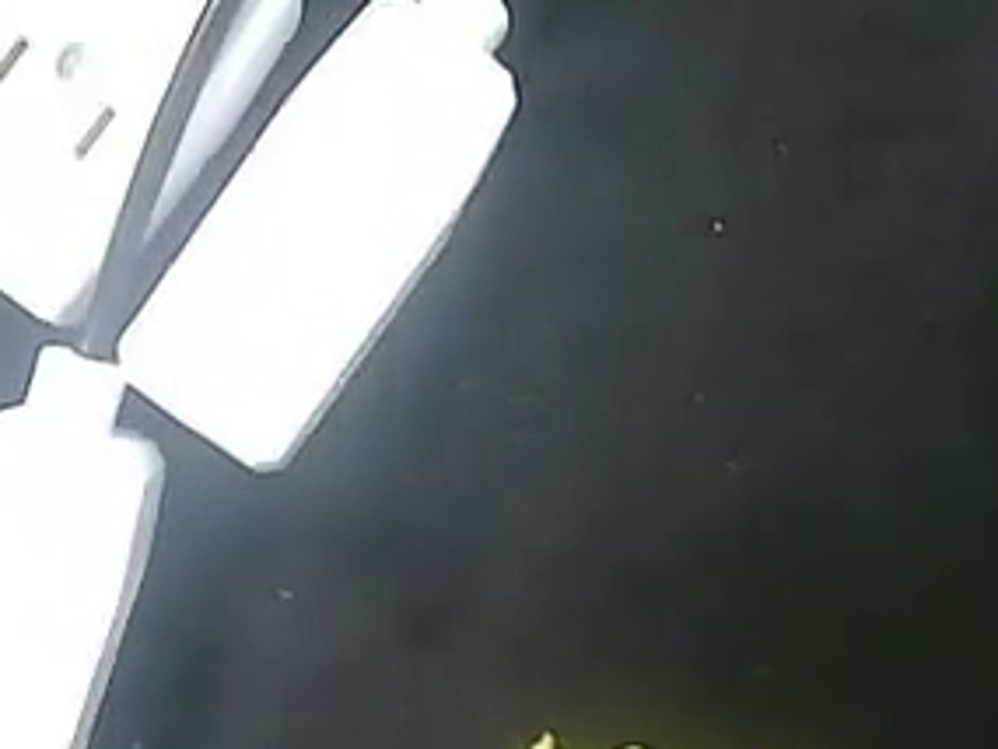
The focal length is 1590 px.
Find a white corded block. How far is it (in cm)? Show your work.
Location: (358, 180)
Opposite edges: (253, 147), (426, 266)
Span in pixels = √((426 - 253)² + (266 - 147)²) = 210 px
Real span ≈ 2.1 cm
Distance from the camera = focal length × real span / span in pixels = 1590 × 2.1 / 210 = 15.9 cm
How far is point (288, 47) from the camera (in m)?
0.182
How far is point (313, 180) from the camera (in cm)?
15.6
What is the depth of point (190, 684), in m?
0.187
